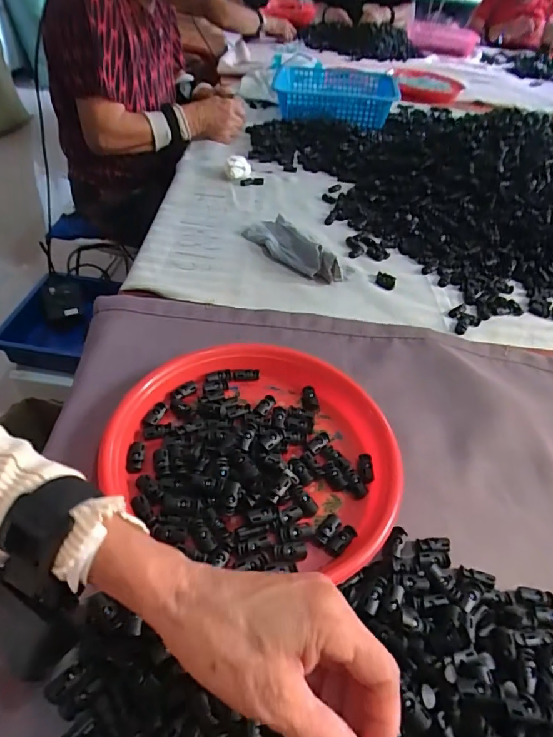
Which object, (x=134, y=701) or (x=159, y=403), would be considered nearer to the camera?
(x=134, y=701)

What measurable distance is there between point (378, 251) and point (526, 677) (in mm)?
567

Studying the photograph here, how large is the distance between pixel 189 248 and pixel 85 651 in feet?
1.712

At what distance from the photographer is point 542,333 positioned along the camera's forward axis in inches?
24.59

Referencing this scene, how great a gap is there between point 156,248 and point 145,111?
49.6 cm

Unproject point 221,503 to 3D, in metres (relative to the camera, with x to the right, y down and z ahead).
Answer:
(-0.046, 0.111, 0.380)

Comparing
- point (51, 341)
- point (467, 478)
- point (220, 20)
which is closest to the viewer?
point (467, 478)

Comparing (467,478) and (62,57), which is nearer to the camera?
(467,478)

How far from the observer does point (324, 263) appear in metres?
0.633

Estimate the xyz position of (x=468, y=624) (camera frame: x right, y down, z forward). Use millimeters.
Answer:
(136, 181, 328)

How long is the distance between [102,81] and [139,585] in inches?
36.24

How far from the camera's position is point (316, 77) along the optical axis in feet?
4.047

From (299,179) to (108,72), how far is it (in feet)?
1.283

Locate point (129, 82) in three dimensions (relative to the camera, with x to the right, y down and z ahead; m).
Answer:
(-0.282, -0.549, 0.885)

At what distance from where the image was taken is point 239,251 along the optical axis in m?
0.692

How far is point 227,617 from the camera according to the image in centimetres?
20.6

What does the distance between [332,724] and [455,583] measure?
19.1cm

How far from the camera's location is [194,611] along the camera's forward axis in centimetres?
21.0

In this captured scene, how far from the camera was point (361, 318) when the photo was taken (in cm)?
59.5

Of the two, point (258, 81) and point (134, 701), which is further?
point (258, 81)

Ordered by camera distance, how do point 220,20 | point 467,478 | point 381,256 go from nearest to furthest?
point 467,478
point 381,256
point 220,20

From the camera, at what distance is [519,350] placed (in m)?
0.590

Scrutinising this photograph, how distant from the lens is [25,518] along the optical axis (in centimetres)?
22.9
